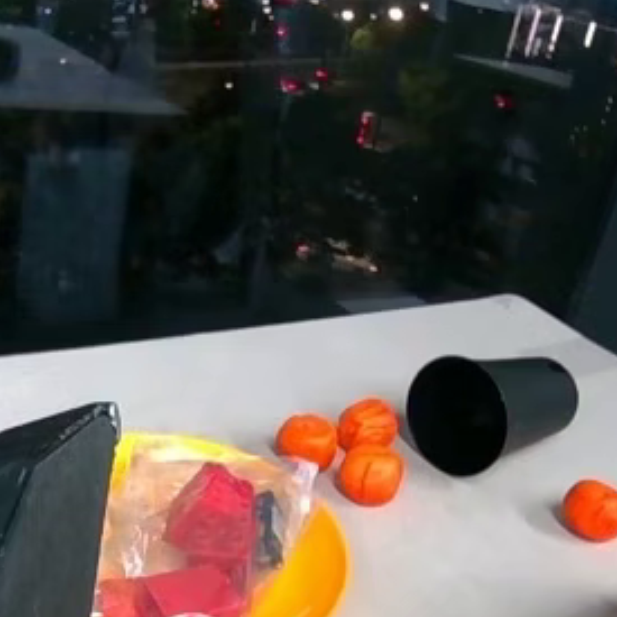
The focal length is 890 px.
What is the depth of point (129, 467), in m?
0.504
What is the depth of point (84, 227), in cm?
109.2
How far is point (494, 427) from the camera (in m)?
0.647
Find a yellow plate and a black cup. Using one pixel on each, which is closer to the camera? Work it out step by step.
Yellow plate: pixel (297, 602), depth ≈ 45.6 cm
Black cup: pixel (476, 411), depth ≈ 65.8 cm
Depths: 45.6 < 65.8
Closer to the camera: yellow plate
